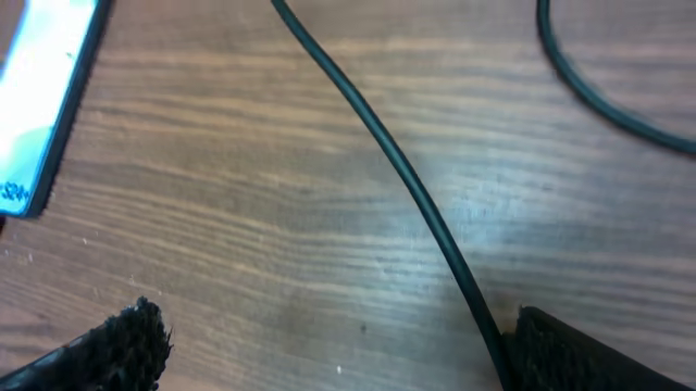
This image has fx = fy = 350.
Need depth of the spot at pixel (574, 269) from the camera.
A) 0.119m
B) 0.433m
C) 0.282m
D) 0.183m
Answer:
A
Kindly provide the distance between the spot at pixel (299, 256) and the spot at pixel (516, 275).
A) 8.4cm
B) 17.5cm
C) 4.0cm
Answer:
A
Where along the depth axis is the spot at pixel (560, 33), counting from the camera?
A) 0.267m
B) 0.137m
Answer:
B
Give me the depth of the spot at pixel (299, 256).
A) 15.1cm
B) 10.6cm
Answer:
A
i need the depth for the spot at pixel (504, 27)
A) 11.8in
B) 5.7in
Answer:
B
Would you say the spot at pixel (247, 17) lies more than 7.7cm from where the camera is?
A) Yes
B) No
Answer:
A
